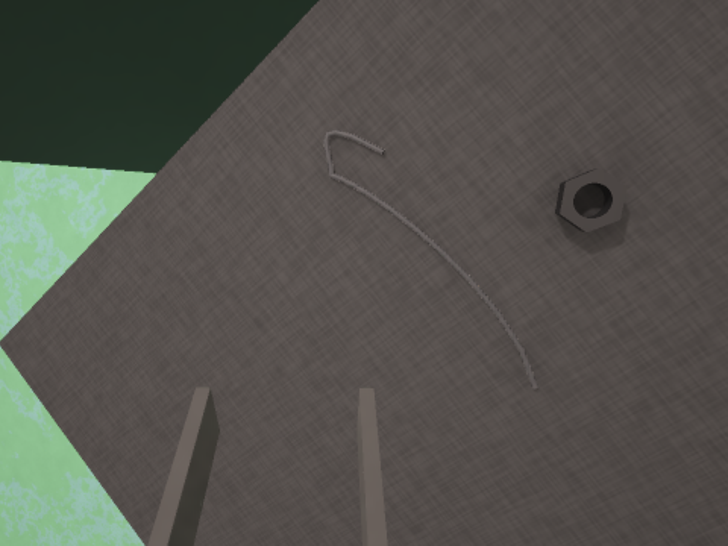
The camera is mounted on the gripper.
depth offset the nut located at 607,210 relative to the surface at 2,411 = -126 cm
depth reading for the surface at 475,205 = 37 cm
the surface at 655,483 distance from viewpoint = 38 cm
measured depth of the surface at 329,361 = 42 cm
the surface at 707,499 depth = 37 cm
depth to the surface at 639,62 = 34 cm
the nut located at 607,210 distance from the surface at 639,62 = 10 cm
